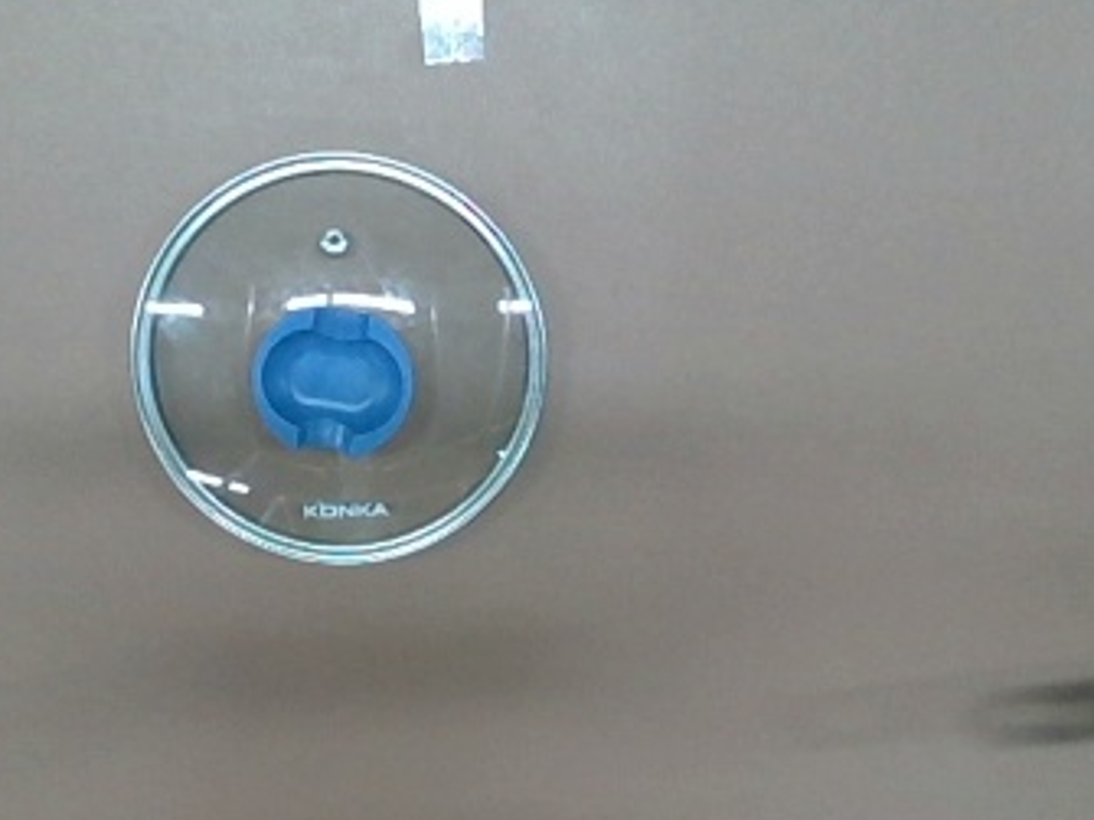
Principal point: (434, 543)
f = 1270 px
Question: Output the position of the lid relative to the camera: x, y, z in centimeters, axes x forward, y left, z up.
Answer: [46.7, 3.4, 7.2]

